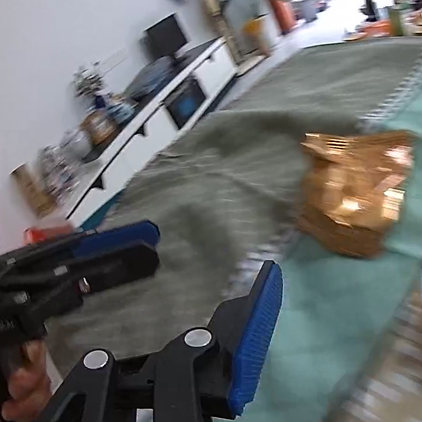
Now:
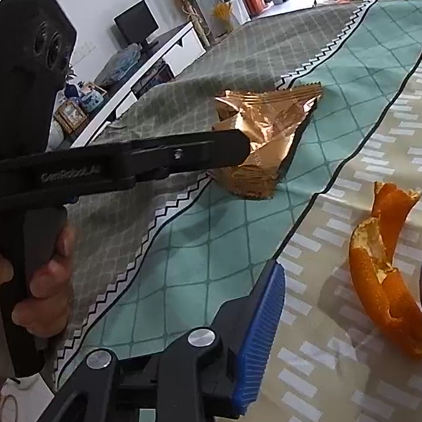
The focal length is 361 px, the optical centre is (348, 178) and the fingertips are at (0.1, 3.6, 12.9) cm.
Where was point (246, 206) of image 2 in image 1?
[350, 266]
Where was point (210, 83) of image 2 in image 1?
[281, 119]
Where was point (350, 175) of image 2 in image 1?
out of view
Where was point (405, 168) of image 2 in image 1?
out of view
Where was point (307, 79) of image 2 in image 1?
[394, 124]
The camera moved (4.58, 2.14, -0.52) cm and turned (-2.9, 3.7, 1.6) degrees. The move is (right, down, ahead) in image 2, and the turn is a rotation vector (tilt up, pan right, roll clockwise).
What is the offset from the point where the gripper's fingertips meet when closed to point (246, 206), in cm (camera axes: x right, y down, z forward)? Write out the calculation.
In image 1: (350, 266)
Lens distortion: small
Without the rotation = (350, 266) rotated by (2.9, -3.7, -1.6) degrees = (329, 247)
Disparity in x = 329 - 246 = 83 px
Pixels from centre = 329 - 348 = -19 px
Depth = (focal length × move right - pixels from centre × move ahead) / disparity = (361 × 4.58 - (-19) × (-0.52)) / 83 = (1653.38 - 9.88) / 83 = 1643.5 / 83 = 19.8 cm
Right of the camera ≈ -5.8 cm
Down from the camera ≈ 1.6 cm
From the fingertips = (right, down, depth) - fingertips = (-5.8, 1.6, 19.8) - (0.1, 3.6, 12.9) = (-5.9, -2.0, 6.9) cm
Between the fingers? no
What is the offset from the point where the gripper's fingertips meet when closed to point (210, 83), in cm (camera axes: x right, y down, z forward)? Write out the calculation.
In image 1: (281, 119)
Lens distortion: too large to triangulate
Depth ≈ 30.6 cm
Right of the camera ≈ -12.7 cm
Down from the camera ≈ -8.7 cm
From the fingertips = (right, down, depth) - fingertips = (-12.7, -8.7, 30.6) - (0.1, 3.6, 12.9) = (-12.8, -12.3, 17.7) cm
Between the fingers? no
